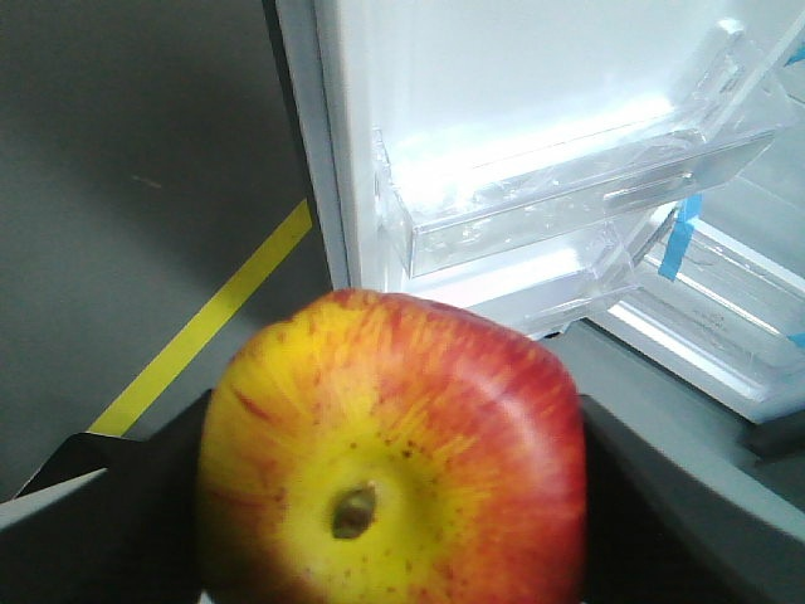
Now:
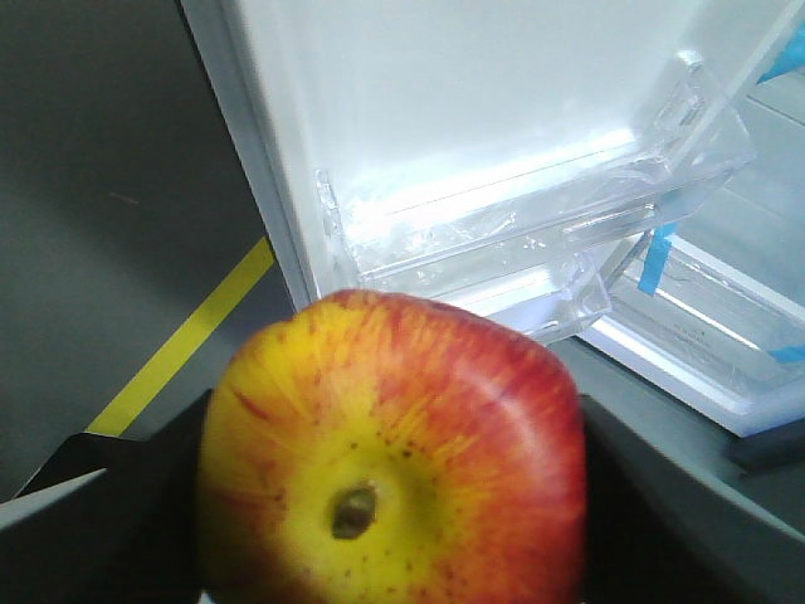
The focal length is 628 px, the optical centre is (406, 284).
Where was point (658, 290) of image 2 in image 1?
[679, 274]
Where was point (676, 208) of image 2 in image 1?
[712, 177]
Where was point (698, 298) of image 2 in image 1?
[719, 283]
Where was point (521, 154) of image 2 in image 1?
[561, 122]
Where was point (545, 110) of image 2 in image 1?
[589, 76]
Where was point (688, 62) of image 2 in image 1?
[730, 31]
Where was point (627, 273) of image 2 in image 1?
[648, 258]
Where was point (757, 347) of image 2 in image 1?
[777, 332]
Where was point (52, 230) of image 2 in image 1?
[76, 211]
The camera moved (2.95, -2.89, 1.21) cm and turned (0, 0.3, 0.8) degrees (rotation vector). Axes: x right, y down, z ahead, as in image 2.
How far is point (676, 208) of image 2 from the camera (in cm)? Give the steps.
In image 1: (712, 177)
Lens distortion: small
With the camera's turn undone = (712, 177) rotated by (0, -0.3, -0.8) degrees = (706, 173)
Shift in y = 173 − 208 = -35 px
Pixels from centre = 173 − 284 = -111 px
Depth = (focal length × move down − pixels from centre × move ahead) / shift = (628 × (-2.89) − (-111) × 1.21) / (-35) = (-1814.92 − (-134.31)) / (-35) = -1680.61 / (-35) = 48.0 cm
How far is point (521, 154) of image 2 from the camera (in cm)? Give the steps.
In image 1: (561, 122)
Lens distortion: small
With the camera's turn undone = (561, 122) rotated by (0, -0.3, -0.8) degrees = (555, 120)
Shift in x = 555 − 521 = 34 px
Pixels from centre = 555 − 406 = 149 px
Depth = (focal length × move right − pixels from centre × move ahead) / shift = (628 × 2.95 − 149 × 1.21) / 34 = (1852.6 − 180.29) / 34 = 1672.31 / 34 = 49.2 cm
